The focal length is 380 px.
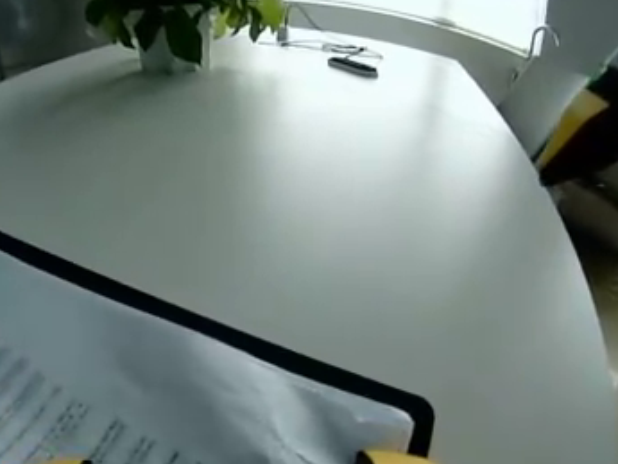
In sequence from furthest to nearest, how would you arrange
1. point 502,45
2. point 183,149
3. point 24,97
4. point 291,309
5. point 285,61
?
point 502,45
point 285,61
point 24,97
point 183,149
point 291,309

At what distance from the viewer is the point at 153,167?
28.8cm

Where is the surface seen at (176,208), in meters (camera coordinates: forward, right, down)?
(0.241, -0.087, -0.017)

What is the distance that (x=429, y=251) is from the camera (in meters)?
0.238

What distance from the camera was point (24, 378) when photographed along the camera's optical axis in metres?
0.114

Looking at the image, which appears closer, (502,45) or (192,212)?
(192,212)

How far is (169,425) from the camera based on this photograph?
0.370 ft

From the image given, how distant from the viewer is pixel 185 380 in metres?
0.128

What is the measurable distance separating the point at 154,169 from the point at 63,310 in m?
0.163

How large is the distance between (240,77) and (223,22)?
14.6cm

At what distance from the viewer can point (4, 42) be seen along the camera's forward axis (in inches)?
83.97

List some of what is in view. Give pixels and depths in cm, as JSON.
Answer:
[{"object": "slightly rumpled paper", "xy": [237, 452], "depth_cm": 10.8}]

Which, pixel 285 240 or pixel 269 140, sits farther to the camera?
pixel 269 140

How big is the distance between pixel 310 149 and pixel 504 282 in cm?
20.2

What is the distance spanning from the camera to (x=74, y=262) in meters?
0.186

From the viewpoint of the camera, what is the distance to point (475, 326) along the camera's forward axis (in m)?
0.190

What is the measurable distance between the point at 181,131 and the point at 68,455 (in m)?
0.325

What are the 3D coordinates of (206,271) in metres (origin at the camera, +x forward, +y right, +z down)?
(0.195, -0.054, 0.021)
